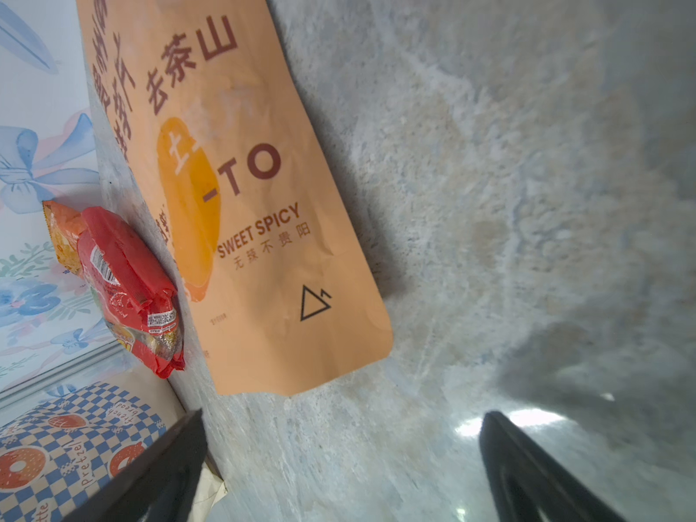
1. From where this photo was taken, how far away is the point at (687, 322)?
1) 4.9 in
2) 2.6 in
2
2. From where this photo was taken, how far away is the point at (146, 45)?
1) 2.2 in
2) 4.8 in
2
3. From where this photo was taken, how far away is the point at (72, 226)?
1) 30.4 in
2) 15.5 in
2
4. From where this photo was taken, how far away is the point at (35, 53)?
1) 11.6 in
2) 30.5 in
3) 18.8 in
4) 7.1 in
1
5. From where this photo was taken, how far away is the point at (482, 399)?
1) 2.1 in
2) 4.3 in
2
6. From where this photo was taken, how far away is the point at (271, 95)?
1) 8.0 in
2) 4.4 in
2
